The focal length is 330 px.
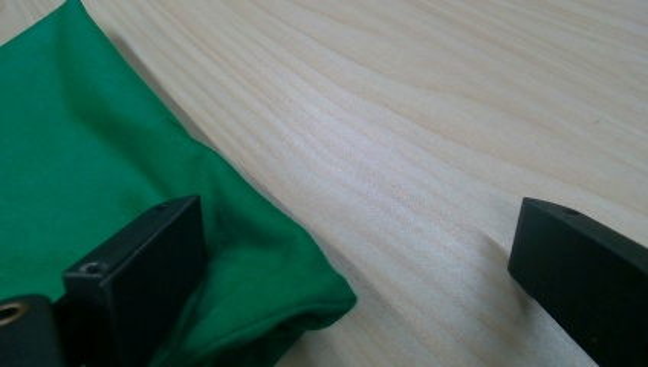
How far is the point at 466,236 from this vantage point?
4.02 inches

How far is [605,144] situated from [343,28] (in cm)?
11.4

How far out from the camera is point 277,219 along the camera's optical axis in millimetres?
86

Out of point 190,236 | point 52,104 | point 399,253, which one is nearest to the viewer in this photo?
point 190,236

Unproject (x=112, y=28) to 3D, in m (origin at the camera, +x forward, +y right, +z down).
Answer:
(0.166, -0.106, -0.078)

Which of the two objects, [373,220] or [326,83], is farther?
[326,83]

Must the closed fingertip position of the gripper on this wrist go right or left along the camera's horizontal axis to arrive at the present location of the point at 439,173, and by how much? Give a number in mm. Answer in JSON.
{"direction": "right", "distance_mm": 31}

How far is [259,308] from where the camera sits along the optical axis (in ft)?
0.25

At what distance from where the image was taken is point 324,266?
0.08m

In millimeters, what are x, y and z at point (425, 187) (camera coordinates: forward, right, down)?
(111, 34, 1)

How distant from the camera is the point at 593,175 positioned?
0.11 m

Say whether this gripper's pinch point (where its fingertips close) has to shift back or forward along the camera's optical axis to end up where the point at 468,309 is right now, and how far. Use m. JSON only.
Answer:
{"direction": "back", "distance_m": 0.021}

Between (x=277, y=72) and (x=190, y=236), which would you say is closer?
(x=190, y=236)

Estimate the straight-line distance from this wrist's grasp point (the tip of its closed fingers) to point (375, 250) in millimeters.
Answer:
19

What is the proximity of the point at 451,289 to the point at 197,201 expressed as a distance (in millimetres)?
73

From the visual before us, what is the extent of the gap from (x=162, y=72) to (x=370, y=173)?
104 mm

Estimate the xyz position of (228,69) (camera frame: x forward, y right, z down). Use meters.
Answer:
(0.146, -0.042, -0.050)

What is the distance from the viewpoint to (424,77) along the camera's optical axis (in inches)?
5.38

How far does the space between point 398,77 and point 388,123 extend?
25mm

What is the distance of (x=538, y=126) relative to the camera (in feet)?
0.40

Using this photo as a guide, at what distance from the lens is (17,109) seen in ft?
0.40

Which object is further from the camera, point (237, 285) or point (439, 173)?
point (439, 173)

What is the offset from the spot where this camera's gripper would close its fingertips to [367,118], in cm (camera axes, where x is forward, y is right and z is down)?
(1.5, 0.8, -3.1)

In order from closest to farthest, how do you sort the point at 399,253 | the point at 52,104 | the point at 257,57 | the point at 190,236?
the point at 190,236
the point at 399,253
the point at 52,104
the point at 257,57

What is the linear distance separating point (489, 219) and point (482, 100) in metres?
0.05

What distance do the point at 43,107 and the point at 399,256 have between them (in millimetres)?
136

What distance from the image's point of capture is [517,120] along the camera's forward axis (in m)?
0.12
